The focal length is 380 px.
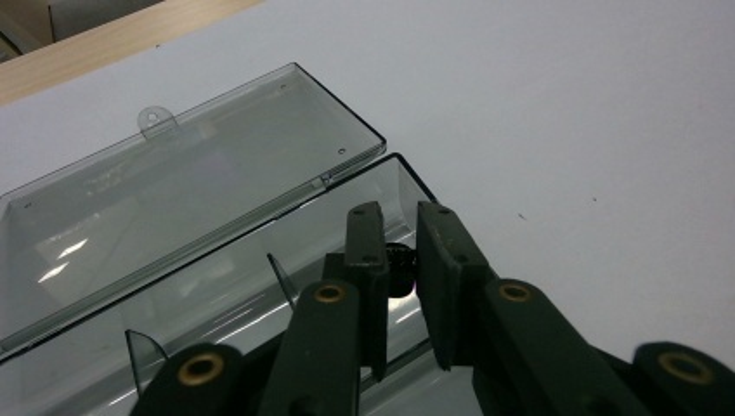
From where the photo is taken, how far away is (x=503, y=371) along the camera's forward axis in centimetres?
6.2

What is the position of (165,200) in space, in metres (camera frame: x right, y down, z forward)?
(-0.110, -0.004, 0.203)

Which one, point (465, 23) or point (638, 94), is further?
point (465, 23)

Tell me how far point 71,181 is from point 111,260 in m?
0.067

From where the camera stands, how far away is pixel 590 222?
0.172 meters

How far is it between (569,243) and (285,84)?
0.184 meters

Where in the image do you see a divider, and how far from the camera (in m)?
[279,276], 0.155 m

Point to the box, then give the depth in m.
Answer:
(260,304), 0.166 m

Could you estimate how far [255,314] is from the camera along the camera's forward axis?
16.4 cm

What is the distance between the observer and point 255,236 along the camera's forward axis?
0.165 metres

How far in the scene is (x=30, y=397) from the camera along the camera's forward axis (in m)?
0.157

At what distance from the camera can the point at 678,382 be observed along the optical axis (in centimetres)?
5.3

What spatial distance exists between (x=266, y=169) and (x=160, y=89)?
11.1cm

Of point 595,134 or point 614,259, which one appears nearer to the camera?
point 614,259

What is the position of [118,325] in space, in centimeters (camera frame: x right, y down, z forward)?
(-10.4, 4.9, 15.5)

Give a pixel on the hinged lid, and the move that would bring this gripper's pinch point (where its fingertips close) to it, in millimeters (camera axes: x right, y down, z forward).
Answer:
(172,189), offset (-117, -18, 93)

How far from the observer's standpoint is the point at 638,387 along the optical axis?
2.20 inches

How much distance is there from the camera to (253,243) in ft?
0.548

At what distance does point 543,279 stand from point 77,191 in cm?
25.0

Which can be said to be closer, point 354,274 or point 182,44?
point 354,274
